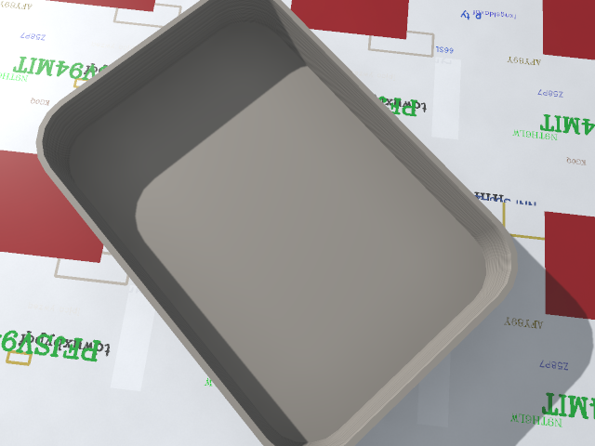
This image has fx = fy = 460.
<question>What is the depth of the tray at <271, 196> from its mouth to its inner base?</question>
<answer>0.030 m</answer>
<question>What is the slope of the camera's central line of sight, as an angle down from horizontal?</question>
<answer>77°</answer>
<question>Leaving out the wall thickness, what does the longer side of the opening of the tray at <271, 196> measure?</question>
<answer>0.226 m</answer>
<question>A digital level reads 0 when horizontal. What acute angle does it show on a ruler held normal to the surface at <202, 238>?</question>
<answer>90°</answer>
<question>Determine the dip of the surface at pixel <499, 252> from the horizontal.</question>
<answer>90°</answer>
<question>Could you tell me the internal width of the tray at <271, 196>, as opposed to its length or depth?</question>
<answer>0.155 m</answer>
